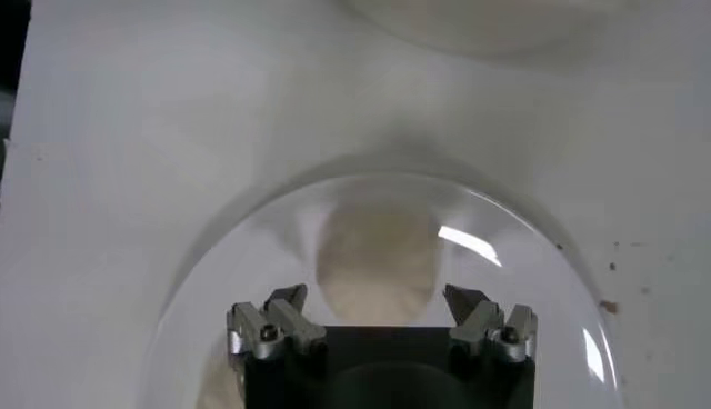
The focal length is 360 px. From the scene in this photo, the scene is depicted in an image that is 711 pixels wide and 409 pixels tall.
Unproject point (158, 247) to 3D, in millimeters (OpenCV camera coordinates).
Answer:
(-141, 29, 254)

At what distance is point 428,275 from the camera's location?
0.258 m

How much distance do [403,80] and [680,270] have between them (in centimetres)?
25.3

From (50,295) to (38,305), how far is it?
0.033 feet

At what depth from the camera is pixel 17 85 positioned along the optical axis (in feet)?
0.837

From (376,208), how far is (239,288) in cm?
10.8

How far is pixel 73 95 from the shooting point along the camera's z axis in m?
0.255

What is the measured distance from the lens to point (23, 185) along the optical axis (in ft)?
0.821

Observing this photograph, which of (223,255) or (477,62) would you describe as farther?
(477,62)

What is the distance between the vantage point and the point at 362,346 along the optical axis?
0.500 feet

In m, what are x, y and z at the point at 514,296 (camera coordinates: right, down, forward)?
(0.110, 0.064, 0.256)

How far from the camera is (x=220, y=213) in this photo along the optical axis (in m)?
0.257

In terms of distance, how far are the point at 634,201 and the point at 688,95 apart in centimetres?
9.5

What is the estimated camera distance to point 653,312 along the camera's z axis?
270 millimetres

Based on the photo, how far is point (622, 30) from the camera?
0.919 feet

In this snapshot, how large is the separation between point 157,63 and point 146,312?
6.95 inches

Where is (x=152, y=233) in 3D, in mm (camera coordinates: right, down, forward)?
(-145, 20, 254)

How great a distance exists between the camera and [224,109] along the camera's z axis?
0.855ft

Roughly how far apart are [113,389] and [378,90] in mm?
280

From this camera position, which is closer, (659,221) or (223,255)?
(223,255)
